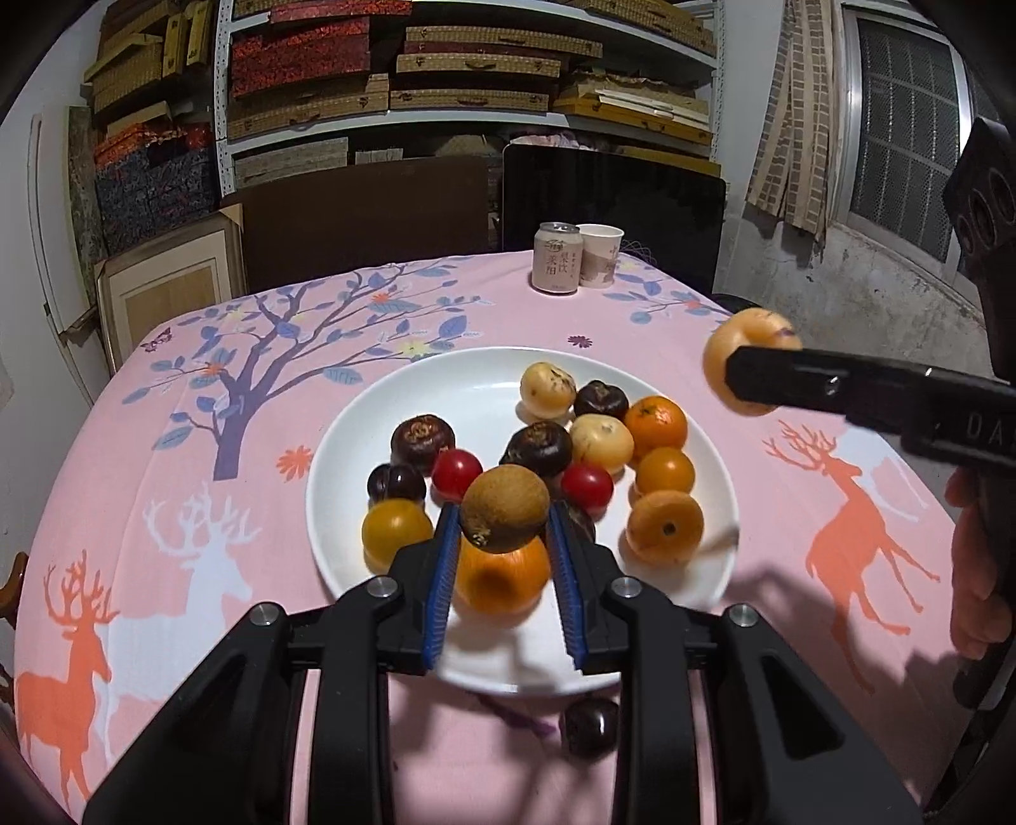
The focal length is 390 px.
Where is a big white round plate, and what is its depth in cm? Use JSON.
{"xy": [470, 388], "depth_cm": 30.6}
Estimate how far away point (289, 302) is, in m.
0.468
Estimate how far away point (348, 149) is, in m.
0.983
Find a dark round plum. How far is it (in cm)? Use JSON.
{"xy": [389, 480], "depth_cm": 20.5}
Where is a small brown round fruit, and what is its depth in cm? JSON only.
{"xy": [506, 505], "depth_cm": 11.0}
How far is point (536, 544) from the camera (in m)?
0.171
